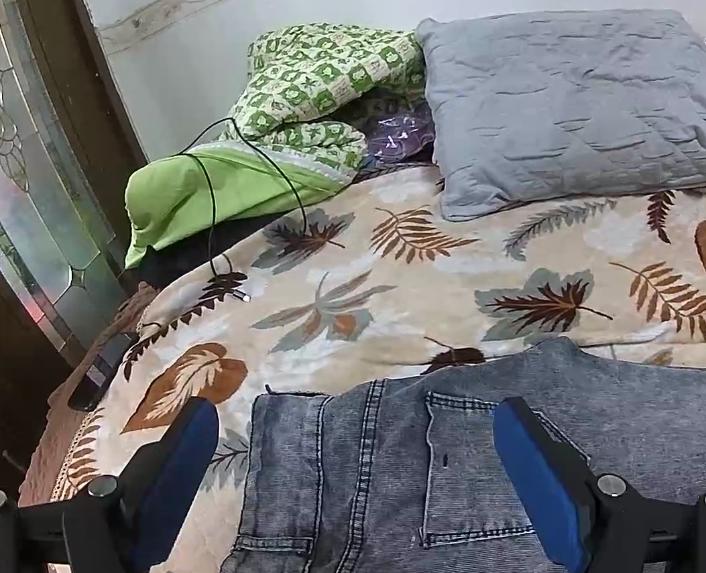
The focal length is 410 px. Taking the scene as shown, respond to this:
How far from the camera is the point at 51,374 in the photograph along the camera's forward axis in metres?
0.743

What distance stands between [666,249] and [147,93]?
133.0 cm

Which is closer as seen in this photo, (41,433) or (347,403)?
(347,403)

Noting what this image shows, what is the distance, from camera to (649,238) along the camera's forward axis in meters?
0.459

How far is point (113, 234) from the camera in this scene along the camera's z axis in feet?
3.242

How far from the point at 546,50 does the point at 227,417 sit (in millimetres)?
720

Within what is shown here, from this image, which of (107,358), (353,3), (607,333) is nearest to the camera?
(607,333)

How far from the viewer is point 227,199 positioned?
61.9 centimetres

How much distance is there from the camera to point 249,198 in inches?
24.53

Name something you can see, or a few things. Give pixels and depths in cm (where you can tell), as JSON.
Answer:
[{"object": "waistband", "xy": [281, 468], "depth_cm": 29.2}, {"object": "black cable", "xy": [274, 165]}, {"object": "leaf-print bedspread", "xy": [355, 301], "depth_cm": 49.9}, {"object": "green patterned blanket", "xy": [315, 86], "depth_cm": 64.3}]

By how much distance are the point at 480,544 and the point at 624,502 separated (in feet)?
0.671

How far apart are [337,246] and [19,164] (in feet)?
2.565

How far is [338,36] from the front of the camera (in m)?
0.756

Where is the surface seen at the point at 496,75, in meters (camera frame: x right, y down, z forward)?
(0.236, -0.349, 0.587)

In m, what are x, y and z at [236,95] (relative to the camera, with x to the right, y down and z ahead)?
(-0.323, -0.531, 1.024)

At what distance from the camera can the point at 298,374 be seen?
1.366 feet

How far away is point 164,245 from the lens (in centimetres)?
63.4

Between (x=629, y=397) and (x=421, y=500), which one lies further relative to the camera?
(x=629, y=397)
